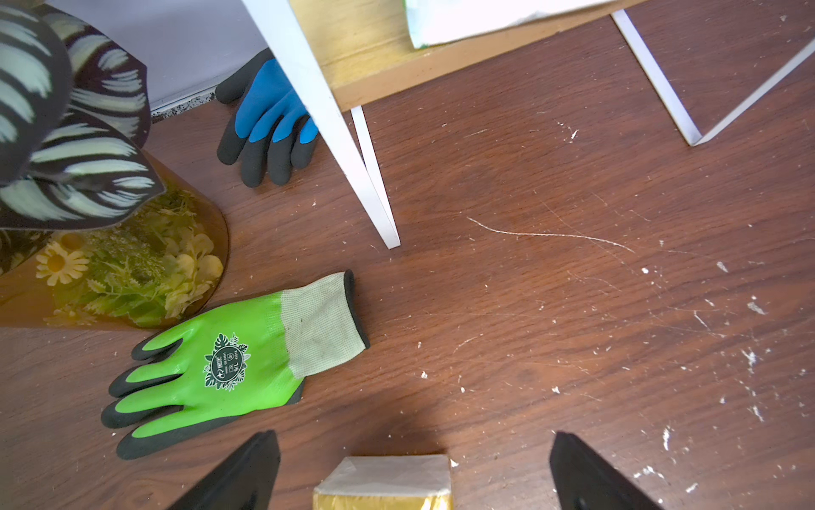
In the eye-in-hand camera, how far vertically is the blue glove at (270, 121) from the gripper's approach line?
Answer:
The end-effector-frame vertical offset from the gripper line to the blue glove at (270, 121) comes out to 85 millimetres up.
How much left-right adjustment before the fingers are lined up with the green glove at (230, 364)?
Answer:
For the fingers to line up with the green glove at (230, 364), the hand should shift 152 millimetres to the left.
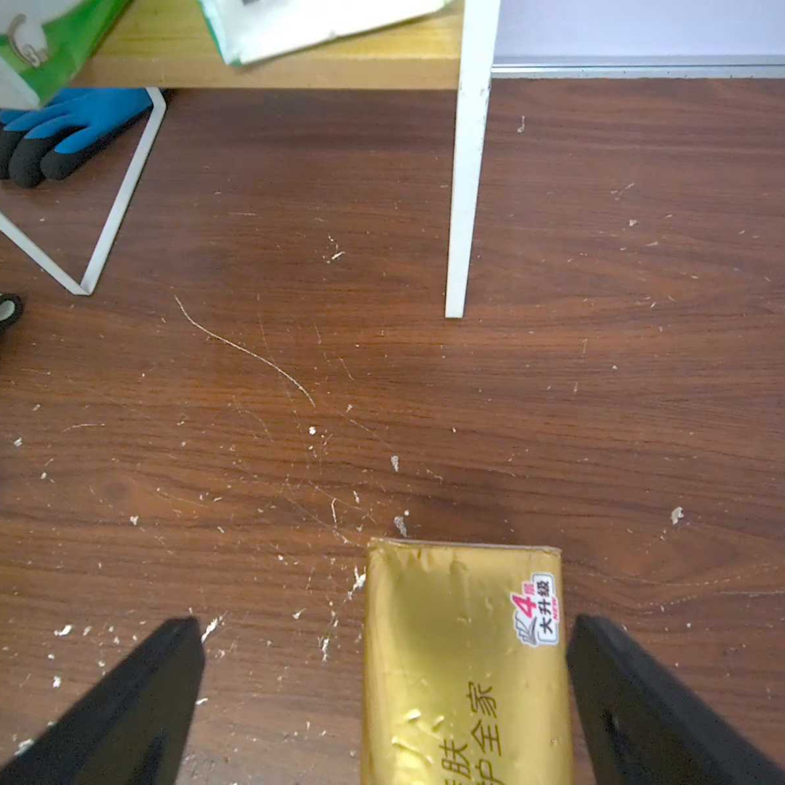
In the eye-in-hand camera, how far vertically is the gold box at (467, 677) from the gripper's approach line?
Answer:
The end-effector-frame vertical offset from the gripper line to the gold box at (467, 677) comes out to 77 millimetres down.
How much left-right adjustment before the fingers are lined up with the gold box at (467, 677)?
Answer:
For the fingers to line up with the gold box at (467, 677), the hand should shift 34 millimetres to the right.
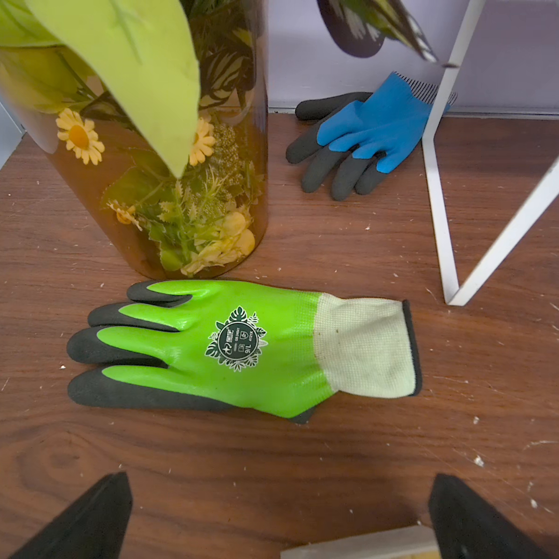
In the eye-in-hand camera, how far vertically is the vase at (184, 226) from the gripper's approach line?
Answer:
The end-effector-frame vertical offset from the gripper line to the vase at (184, 226) comes out to 32 millimetres up.
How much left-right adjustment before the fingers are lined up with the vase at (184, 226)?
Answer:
For the fingers to line up with the vase at (184, 226), the hand should shift 61 millimetres to the left.
